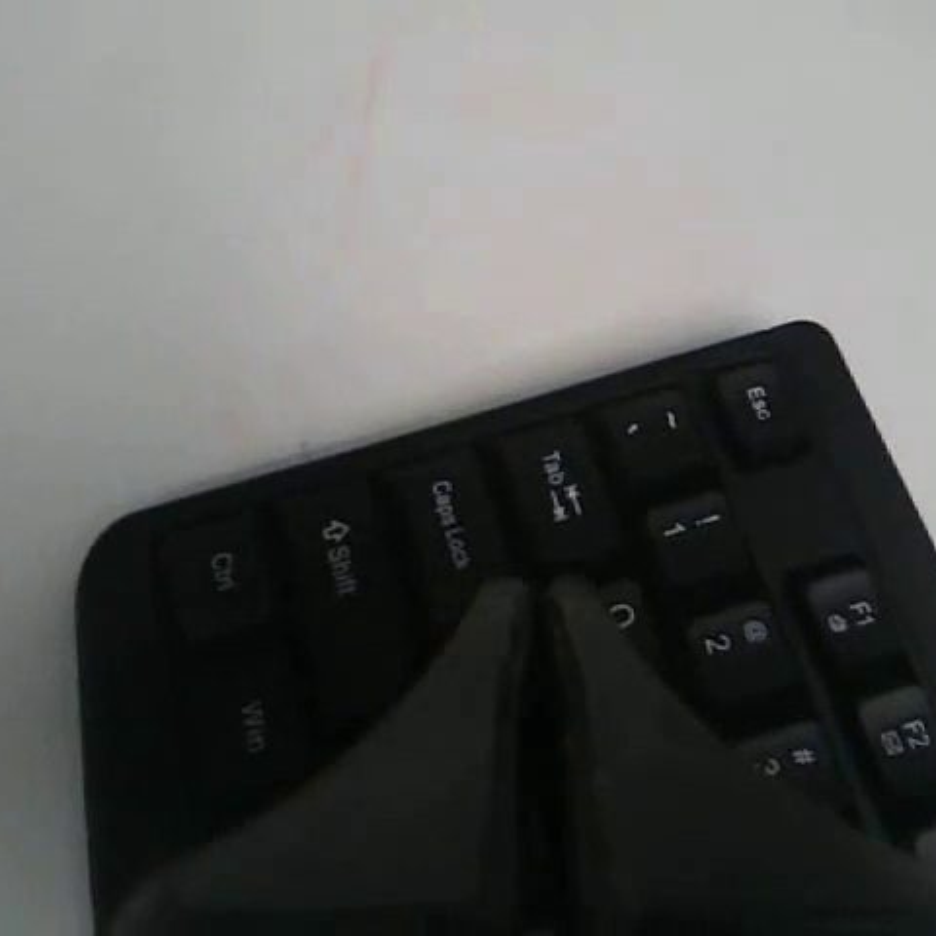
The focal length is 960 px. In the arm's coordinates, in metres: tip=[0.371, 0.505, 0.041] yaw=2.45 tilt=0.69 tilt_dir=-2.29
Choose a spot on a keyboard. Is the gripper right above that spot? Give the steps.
Keyboard: at (720, 486)
Spot straight below the gripper: (518, 716)
Gap right in the picture ≈ 0.033 m
Gap up in the picture ≈ 0.037 m
Picture right, in the arm's axes = (cos(yaw), sin(yaw)) = (cos(2.45), sin(2.45)) = (-0.770, 0.638)
Picture up, in the arm's axes = (-sin(yaw), cos(yaw)) = (-0.638, -0.770)
Move = gap right × picture right + gap up × picture up = 0.033 × (-0.770, 0.638) + 0.037 × (-0.638, -0.770) = (-0.049, -0.007) m
Target = tip + move = (0.371, 0.505) + (-0.049, -0.007) = (0.322, 0.498) m
Length of the move = √((-0.049)² + (-0.007)²) = 0.049 m
Lined up (within 0.02 m)? 0.049 ≥ 0.02, so no
